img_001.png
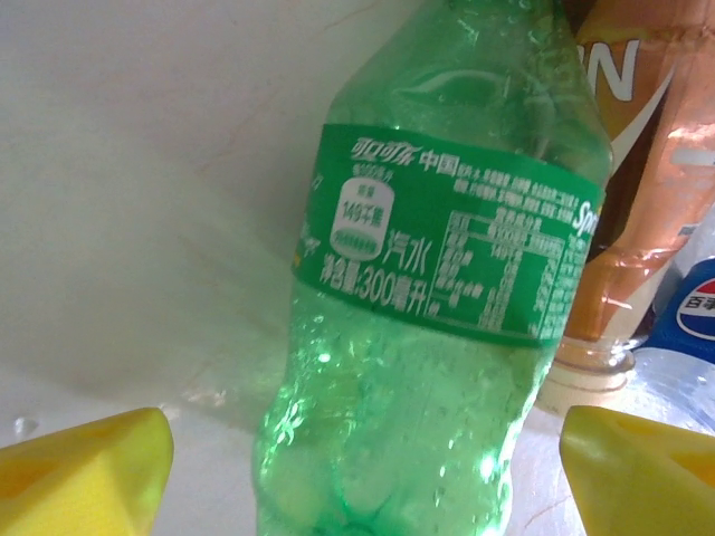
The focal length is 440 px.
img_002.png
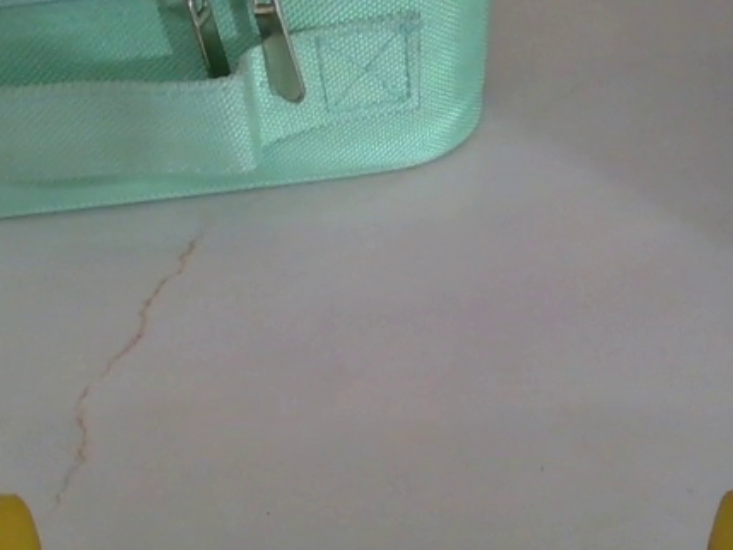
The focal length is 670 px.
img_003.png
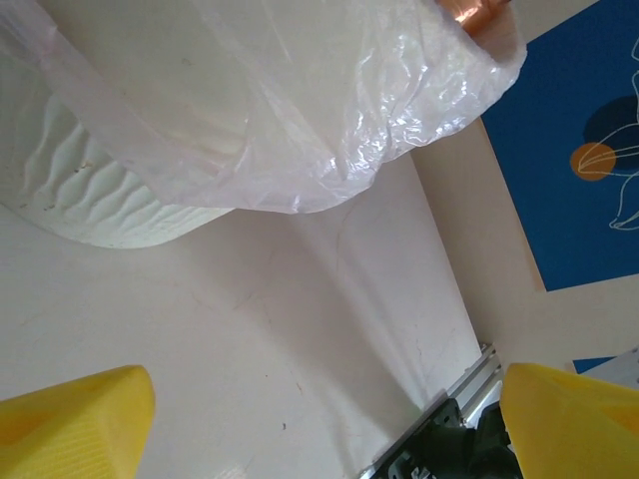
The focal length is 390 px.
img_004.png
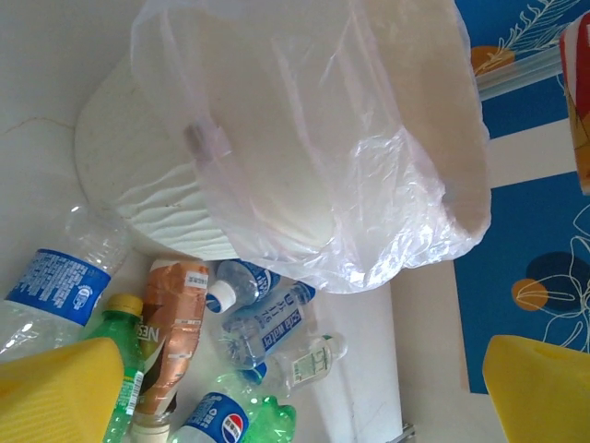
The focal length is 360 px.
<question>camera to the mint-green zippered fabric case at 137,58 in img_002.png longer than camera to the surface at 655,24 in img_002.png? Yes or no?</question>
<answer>No.</answer>
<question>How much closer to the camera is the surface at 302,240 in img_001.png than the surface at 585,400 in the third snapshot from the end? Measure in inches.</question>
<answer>3.4</answer>
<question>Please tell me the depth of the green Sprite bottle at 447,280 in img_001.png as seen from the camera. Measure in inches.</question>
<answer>2.9</answer>
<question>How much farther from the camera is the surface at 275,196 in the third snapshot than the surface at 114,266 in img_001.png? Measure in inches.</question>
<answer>1.8</answer>
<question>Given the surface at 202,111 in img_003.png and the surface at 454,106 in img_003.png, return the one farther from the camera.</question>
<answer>surface at 454,106 in img_003.png</answer>
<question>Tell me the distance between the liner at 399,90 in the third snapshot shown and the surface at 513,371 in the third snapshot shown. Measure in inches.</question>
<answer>3.4</answer>
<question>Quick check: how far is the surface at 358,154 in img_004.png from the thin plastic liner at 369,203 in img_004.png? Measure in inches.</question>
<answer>1.0</answer>
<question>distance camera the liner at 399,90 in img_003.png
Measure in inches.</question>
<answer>4.8</answer>
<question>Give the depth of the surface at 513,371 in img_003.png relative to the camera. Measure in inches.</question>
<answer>3.5</answer>
